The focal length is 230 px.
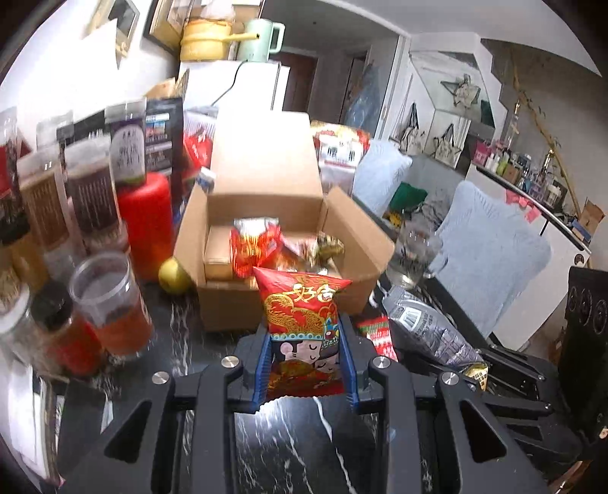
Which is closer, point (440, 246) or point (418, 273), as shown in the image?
point (440, 246)

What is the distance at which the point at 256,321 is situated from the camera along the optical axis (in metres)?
0.28

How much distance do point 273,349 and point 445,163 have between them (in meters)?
2.75

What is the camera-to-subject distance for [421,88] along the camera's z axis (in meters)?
1.58

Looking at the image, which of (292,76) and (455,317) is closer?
(455,317)

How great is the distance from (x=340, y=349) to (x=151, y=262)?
31.4 centimetres

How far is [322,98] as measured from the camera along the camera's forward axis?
2937 mm

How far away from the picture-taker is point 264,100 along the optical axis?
34.89 inches

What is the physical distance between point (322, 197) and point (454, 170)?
6.780 feet

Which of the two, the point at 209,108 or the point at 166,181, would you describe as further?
the point at 209,108

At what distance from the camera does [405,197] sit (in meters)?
2.12

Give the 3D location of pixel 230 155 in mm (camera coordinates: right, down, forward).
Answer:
(-147, -205, 426)

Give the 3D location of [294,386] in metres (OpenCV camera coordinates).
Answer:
(-0.004, 0.064, 0.103)

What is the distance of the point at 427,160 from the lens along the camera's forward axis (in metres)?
2.06

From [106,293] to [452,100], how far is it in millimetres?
2920

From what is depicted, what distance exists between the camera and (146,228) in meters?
0.26

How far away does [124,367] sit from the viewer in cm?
19.8
